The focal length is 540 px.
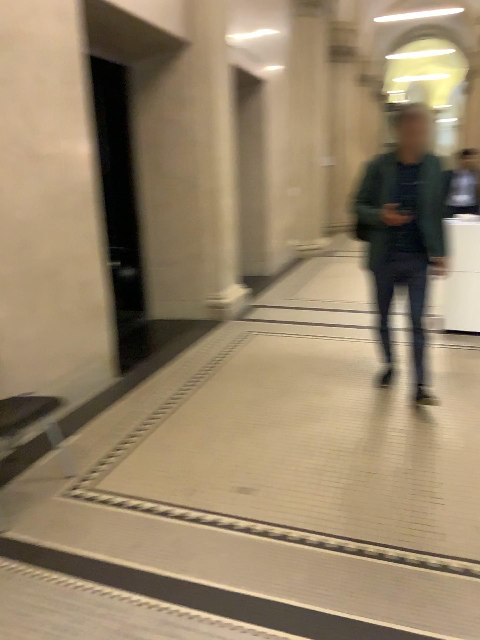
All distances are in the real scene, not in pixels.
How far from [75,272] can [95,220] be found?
38 centimetres

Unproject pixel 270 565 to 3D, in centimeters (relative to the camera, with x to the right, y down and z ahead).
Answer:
(11, 97, 210)

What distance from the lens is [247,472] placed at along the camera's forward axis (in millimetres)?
2768

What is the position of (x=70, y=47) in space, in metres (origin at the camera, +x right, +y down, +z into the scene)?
(-1.07, -1.70, 3.35)

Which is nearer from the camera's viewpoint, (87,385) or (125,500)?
(125,500)

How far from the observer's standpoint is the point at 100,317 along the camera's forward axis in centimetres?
377

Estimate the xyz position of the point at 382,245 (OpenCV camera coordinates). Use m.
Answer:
(0.92, -0.47, 3.47)

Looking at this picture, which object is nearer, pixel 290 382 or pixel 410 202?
pixel 410 202

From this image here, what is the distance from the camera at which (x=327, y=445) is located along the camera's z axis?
9.92 ft

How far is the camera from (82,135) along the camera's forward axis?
137 inches

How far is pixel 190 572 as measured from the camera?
6.80ft

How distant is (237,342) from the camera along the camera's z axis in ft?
16.0

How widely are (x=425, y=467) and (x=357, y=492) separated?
0.45 meters

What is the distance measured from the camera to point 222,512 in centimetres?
242

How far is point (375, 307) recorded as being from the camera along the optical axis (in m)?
3.74

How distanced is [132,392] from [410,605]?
7.96 feet

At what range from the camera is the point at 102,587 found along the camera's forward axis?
2.02 m

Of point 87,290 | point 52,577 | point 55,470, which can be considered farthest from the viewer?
point 87,290

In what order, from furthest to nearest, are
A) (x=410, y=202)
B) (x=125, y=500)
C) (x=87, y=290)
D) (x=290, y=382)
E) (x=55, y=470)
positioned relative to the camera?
(x=290, y=382), (x=87, y=290), (x=410, y=202), (x=55, y=470), (x=125, y=500)

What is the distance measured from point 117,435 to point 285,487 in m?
1.14

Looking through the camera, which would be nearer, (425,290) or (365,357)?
(425,290)

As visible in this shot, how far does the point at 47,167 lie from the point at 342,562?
288cm

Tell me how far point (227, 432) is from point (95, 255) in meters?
1.51
